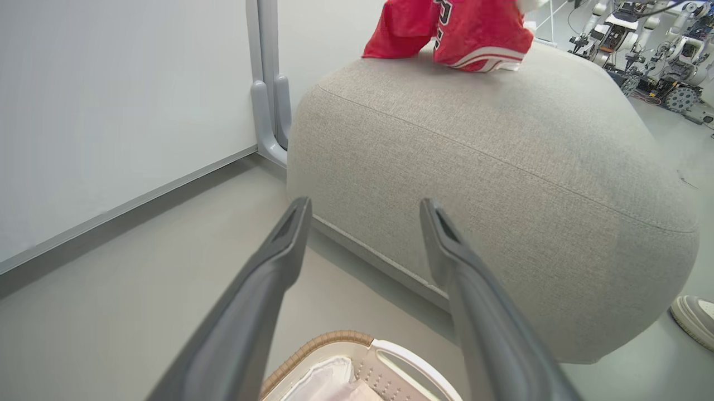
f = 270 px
seat visible? Answer yes or no.
yes

Locate a grey post with one point.
<268, 83>

Identify whichever of the point at <474, 304> and the red garment lies farther from the camera.
the red garment

